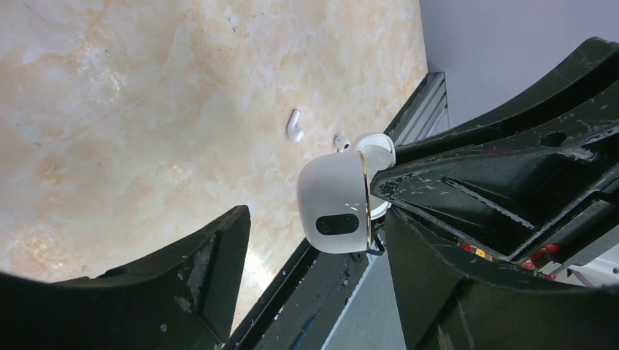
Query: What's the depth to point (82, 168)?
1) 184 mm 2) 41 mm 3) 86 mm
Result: 1
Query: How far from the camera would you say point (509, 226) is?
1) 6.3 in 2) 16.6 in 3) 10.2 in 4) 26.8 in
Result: 1
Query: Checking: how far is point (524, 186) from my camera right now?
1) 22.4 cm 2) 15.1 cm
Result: 2
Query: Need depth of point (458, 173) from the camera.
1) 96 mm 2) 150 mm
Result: 2
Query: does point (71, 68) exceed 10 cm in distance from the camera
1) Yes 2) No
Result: 1
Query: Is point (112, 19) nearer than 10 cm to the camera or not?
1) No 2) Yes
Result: 1
